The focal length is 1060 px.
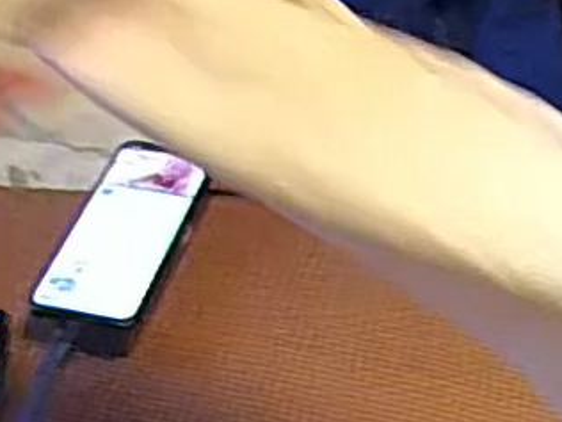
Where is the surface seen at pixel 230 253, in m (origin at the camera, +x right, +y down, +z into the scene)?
(-0.035, 0.030, 0.751)

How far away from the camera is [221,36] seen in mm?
383

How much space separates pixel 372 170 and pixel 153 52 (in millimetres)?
87

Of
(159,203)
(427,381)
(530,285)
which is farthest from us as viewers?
(159,203)

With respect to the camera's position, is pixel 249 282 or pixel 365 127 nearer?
pixel 365 127

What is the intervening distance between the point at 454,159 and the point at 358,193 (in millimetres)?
35

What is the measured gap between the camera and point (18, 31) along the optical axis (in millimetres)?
356

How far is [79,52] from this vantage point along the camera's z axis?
36.8 centimetres

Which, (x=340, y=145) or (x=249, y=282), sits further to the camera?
(x=249, y=282)

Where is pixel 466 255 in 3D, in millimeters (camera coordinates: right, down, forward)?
(62, 15, 350)

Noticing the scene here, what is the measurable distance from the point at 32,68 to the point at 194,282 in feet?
1.297

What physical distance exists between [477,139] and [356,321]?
1.169 ft

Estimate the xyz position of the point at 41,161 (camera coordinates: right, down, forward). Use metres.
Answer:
(-0.188, -0.040, 0.874)

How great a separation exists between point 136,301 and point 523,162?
0.426 meters

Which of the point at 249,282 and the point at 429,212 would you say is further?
the point at 249,282

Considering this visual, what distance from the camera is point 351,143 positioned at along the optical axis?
0.373 m

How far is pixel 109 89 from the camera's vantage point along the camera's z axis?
1.221 feet

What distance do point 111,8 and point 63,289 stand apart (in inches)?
15.67

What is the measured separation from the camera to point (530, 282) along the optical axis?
345 mm

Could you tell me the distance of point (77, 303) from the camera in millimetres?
731

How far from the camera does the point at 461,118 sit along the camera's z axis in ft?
1.215

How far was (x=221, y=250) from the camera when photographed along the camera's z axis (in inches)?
29.67

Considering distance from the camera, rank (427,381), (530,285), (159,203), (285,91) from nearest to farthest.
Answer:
1. (530,285)
2. (285,91)
3. (427,381)
4. (159,203)
